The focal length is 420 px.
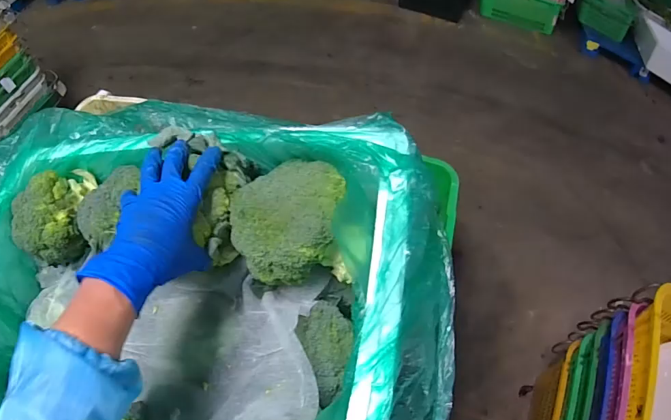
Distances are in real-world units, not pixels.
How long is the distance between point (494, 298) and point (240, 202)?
1287mm

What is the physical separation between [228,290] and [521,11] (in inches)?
107.14

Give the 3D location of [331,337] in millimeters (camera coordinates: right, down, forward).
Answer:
(-2, 134, 428)

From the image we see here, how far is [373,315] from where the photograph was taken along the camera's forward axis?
326 millimetres

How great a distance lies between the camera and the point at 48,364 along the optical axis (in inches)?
8.83

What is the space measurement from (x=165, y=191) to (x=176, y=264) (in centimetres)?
7.0

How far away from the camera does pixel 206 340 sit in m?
0.438

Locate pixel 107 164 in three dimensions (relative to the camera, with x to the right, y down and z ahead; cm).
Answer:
(-30.7, -7.3, 51.3)

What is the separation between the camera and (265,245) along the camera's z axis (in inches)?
15.14

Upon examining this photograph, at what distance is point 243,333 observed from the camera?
1.493 feet

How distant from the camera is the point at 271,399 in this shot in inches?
15.43

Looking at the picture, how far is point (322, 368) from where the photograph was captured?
0.415 metres

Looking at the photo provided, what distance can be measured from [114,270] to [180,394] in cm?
19.3

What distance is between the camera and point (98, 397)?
0.739 feet

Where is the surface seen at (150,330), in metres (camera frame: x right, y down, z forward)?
(-0.219, 0.141, 0.447)

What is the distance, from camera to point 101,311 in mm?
269
